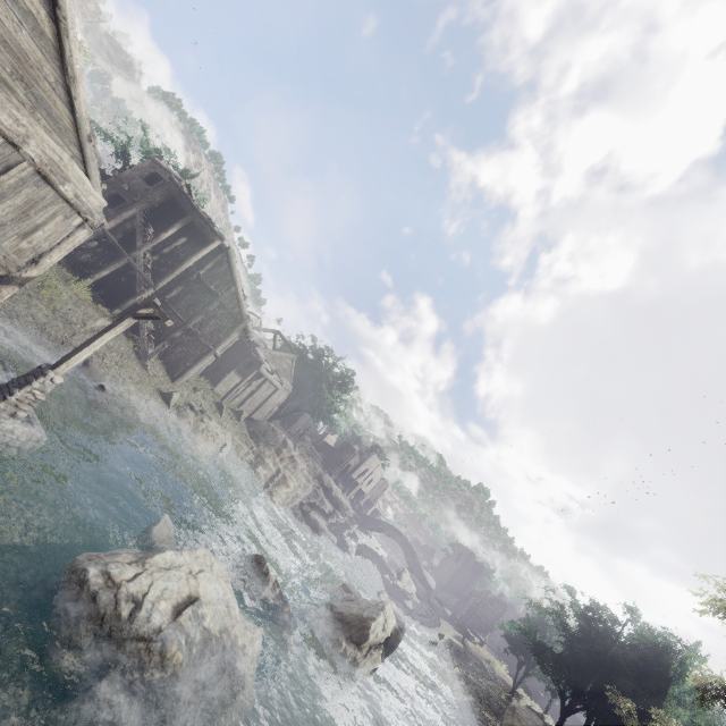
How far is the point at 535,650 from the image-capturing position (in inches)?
1052

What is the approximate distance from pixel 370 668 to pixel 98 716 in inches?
525

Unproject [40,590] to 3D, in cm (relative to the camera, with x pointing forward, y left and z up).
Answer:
(789, 701, -494)

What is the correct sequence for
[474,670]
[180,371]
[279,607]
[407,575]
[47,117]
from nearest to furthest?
[47,117], [279,607], [180,371], [474,670], [407,575]

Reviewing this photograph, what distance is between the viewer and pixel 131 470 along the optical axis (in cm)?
1517

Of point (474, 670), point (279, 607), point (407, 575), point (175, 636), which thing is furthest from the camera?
point (407, 575)

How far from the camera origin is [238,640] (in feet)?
33.8

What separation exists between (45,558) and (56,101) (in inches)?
446

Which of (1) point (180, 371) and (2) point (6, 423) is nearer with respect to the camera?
(2) point (6, 423)

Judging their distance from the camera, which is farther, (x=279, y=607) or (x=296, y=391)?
(x=296, y=391)

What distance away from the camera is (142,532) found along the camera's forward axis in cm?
1210

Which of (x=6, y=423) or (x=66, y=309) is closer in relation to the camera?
(x=6, y=423)

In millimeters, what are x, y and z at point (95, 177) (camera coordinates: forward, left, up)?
(10578, 7785, 5405)

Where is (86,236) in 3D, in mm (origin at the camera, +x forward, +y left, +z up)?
(11211, 8531, 3906)

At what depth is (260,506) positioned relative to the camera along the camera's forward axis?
26422mm

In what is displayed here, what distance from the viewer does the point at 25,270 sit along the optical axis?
1059 cm

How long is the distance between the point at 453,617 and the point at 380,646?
41.2 metres

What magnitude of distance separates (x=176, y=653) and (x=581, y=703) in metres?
29.8

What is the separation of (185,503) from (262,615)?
20.5 ft

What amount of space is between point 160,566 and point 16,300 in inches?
570

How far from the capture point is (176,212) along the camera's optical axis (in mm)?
26219

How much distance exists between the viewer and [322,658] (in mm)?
15062

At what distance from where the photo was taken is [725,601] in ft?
37.7
